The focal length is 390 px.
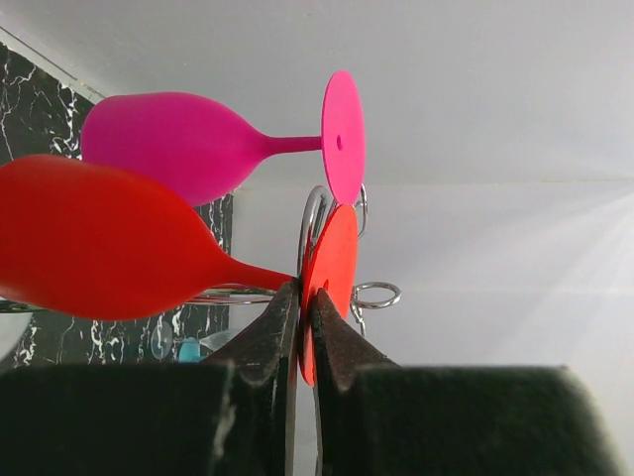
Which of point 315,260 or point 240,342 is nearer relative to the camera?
point 240,342

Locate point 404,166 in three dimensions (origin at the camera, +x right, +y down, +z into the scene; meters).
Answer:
(0.201, -0.158, 0.824)

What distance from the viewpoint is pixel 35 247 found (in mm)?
147

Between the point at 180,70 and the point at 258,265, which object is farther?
the point at 258,265

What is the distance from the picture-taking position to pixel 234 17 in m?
0.400

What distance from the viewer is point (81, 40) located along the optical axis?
0.420 meters

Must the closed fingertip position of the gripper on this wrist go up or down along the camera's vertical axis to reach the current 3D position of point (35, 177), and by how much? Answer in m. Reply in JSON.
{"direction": "up", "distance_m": 0.045}

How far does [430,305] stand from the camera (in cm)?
86.3

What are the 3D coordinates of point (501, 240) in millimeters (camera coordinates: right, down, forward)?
(428, 0, 861)

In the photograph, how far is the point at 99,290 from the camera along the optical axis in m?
0.152

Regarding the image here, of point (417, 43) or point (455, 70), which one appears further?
point (455, 70)

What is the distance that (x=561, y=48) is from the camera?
442 millimetres

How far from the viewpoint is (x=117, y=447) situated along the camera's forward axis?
0.029 metres

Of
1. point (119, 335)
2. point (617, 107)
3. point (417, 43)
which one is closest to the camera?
point (417, 43)

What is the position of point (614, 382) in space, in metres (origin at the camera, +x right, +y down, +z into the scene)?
(0.602, 0.279, 0.757)

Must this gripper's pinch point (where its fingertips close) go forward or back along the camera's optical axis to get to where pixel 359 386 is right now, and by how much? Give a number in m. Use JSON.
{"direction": "back", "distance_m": 0.115}

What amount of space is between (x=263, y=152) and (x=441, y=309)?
2.422 ft

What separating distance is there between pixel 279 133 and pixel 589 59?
1.471 ft

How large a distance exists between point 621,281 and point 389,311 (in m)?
0.480

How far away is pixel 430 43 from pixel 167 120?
14.02 inches

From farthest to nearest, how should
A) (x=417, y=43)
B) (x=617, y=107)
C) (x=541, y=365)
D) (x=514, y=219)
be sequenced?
1. (x=514, y=219)
2. (x=541, y=365)
3. (x=617, y=107)
4. (x=417, y=43)

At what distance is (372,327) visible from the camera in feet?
2.900

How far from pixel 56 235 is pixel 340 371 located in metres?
0.131

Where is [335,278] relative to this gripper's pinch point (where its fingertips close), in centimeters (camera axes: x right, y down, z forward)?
(1.2, -0.5, 0.0)

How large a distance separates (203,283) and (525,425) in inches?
5.76

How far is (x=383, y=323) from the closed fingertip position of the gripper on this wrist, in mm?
769

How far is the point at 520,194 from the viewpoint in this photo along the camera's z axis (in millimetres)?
876
